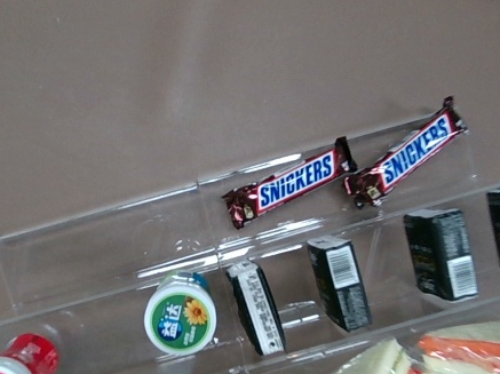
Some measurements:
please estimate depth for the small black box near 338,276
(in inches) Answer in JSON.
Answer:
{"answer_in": 14.1}
